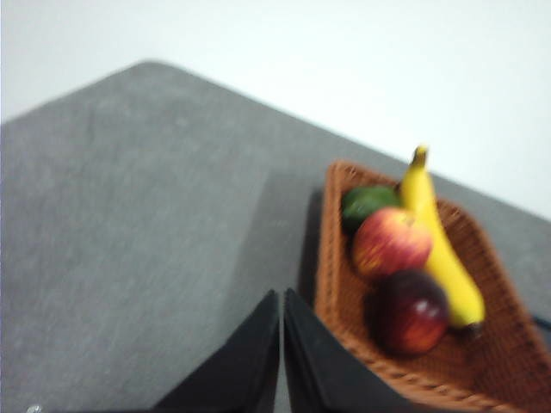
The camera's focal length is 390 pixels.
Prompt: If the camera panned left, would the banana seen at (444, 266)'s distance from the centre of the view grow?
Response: Yes

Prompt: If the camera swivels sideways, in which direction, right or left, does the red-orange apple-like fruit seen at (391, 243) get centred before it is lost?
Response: Right

